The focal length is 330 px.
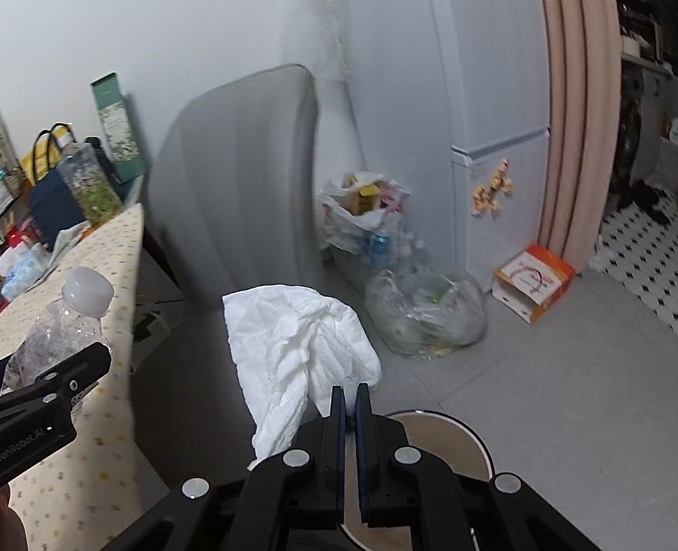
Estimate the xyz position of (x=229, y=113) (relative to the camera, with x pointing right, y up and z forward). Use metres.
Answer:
(-0.195, 0.296, 0.515)

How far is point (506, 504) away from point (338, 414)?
0.060m

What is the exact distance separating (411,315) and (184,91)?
1009 millimetres

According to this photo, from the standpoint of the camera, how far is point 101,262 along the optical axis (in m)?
0.423

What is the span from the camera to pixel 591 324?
914 mm

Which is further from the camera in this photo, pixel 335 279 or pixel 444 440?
pixel 335 279

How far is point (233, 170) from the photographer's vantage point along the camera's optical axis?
0.549 metres

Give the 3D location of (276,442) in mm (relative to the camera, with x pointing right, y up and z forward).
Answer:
(-25, -65, 115)

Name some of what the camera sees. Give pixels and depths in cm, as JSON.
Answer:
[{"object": "crumpled white tissue", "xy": [297, 349], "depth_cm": 12.7}, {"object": "round trash bin", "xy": [451, 439], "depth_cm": 44.9}, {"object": "orange-and-white carton", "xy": [536, 286], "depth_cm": 98.2}]

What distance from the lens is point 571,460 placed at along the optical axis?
0.622m

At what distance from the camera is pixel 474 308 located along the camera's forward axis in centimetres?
83.0

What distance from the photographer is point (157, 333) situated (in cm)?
104.0

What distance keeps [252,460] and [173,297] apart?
876 millimetres

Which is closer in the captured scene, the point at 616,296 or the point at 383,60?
the point at 383,60

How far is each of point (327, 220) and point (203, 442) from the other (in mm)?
874

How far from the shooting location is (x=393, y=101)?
0.870 metres

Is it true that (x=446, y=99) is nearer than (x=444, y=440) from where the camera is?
No

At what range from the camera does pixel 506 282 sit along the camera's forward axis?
1.049 m
